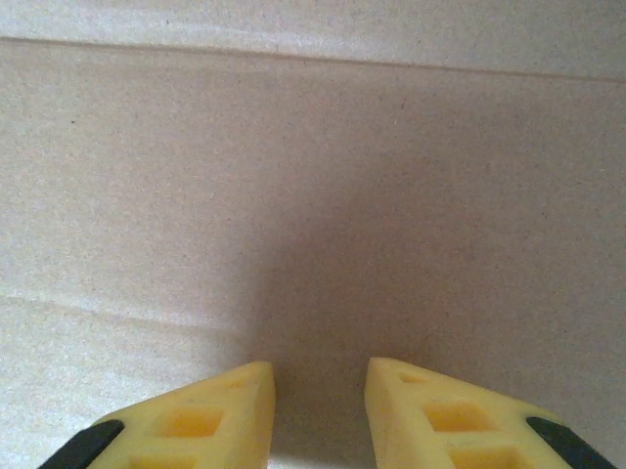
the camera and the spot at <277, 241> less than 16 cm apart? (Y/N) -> Y
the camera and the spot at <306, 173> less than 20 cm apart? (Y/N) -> Y
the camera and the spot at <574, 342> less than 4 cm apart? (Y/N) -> N
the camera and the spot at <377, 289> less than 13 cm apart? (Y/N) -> Y
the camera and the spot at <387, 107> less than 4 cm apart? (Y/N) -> N
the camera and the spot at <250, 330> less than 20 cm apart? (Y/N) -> Y
